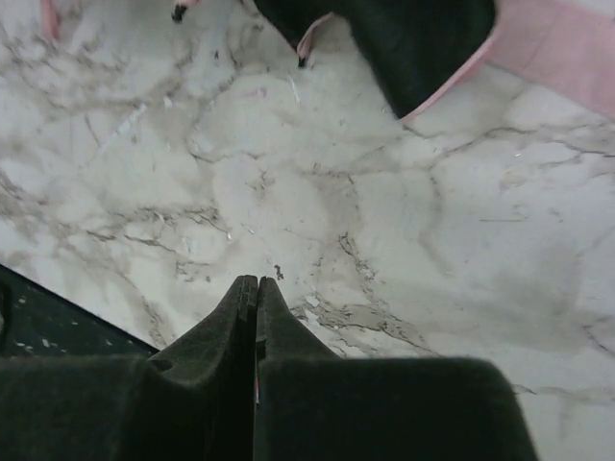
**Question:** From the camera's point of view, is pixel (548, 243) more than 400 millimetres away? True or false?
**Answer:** False.

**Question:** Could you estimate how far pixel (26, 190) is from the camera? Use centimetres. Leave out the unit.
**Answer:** 33.5

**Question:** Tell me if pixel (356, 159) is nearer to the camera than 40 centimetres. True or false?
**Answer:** True.

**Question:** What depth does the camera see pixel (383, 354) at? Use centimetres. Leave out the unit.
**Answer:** 23.6

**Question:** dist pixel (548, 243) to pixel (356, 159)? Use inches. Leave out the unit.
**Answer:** 3.9

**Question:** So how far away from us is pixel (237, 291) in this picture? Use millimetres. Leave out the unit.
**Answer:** 123

